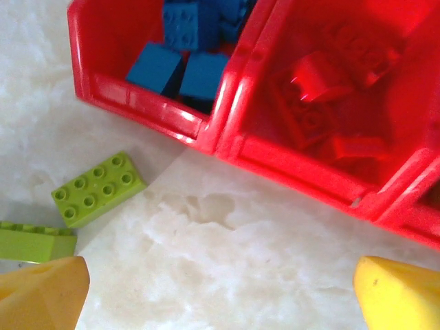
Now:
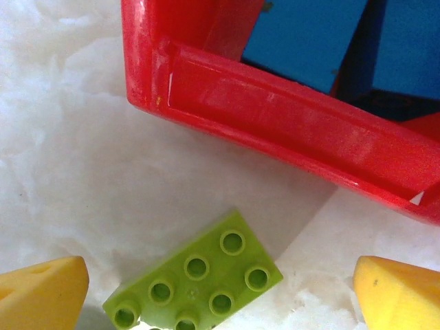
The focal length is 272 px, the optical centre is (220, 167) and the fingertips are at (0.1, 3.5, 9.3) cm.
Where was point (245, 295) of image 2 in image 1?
[120, 187]
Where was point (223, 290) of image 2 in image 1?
[109, 183]
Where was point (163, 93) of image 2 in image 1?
[89, 92]
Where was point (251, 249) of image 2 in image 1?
[126, 166]
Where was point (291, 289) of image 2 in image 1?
[155, 201]
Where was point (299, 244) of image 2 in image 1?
[162, 177]
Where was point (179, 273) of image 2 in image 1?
[89, 175]
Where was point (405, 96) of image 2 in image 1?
[194, 96]
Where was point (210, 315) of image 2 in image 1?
[102, 196]
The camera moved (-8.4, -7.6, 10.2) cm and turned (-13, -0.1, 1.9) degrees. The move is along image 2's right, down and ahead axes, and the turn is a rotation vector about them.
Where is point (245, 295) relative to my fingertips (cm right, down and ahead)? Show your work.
Same point in image 1: (120, 187)
Lens distortion: small
With the camera's turn undone = (120, 187) rotated by (13, 0.1, -1.9) degrees = (119, 128)
Shift in y = 128 − 295 = -167 px
Pixels from centre = 128 − 167 = -39 px
Depth = (focal length × move down − pixels from centre × move ahead) / shift = (272 × (-7.6) − (-39) × 10.2) / (-167) = (-2067.2 − (-397.8)) / (-167) = -1669.4 / (-167) = 10.0 cm
Right of the camera = (x − centre x) × depth / focal length = (245 − 220) × 10.0 / 272 = 0.9 cm
Down from the camera = (y − centre y) × depth / focal length = (295 − 167) × 10.0 / 272 = 4.7 cm
From the fingertips = (right, down, depth) − fingertips = (0.9, 4.7, 10.0) − (0.1, 3.5, 9.3) = (0.8, 1.2, 0.7) cm
Would the fingertips close on that exact spot? maybe
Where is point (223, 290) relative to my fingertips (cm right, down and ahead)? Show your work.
Same point in image 1: (109, 183)
Lens distortion: small
With the camera's turn undone = (109, 183) rotated by (13, 0.1, -1.9) degrees = (108, 125)
Shift in y = 125 − 290 = -165 px
Pixels from centre = 125 − 167 = -42 px
Depth = (focal length × move down − pixels from centre × move ahead) / shift = (272 × (-7.6) − (-42) × 10.2) / (-165) = (-2067.2 − (-428.4)) / (-165) = -1638.8 / (-165) = 9.9 cm
Right of the camera = (x − centre x) × depth / focal length = (223 − 220) × 9.9 / 272 = 0.1 cm
Down from the camera = (y − centre y) × depth / focal length = (290 − 167) × 9.9 / 272 = 4.5 cm
From the fingertips = (right, down, depth) − fingertips = (0.1, 4.5, 9.9) − (0.1, 3.5, 9.3) = (0.0, 1.0, 0.6) cm
Would the fingertips close on that exact spot? maybe
